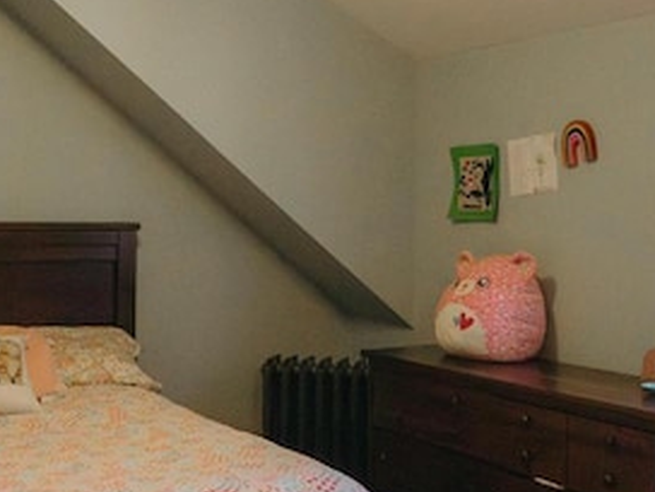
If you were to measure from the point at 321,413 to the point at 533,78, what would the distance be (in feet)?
4.72

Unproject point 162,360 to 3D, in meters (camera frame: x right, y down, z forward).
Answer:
(-0.61, 0.43, 4.48)

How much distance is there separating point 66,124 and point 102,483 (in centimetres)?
198

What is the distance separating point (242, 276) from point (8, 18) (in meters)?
1.23

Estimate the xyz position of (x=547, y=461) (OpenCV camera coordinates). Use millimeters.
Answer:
(586, 572, 3142)

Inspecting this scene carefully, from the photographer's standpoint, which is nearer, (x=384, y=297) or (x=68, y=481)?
(x=68, y=481)

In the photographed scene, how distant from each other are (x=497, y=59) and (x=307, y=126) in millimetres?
703

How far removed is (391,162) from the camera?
450cm

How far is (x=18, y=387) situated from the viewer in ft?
11.5

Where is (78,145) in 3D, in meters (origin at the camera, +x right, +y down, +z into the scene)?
(-0.87, -0.35, 4.33)

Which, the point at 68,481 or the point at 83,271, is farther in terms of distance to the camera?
the point at 83,271

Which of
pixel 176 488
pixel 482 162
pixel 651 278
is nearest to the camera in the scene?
pixel 176 488

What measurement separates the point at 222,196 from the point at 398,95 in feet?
2.47

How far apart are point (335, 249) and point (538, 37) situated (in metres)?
1.04

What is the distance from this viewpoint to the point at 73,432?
3222mm

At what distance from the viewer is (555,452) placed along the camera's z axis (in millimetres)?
3114

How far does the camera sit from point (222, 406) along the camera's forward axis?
4591 millimetres

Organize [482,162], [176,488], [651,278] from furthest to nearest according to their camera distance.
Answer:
1. [482,162]
2. [651,278]
3. [176,488]

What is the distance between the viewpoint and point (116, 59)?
393 cm

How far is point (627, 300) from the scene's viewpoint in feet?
11.6

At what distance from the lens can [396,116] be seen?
4.51m

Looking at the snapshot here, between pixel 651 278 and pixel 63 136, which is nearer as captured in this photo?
pixel 651 278

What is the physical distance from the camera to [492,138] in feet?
13.5
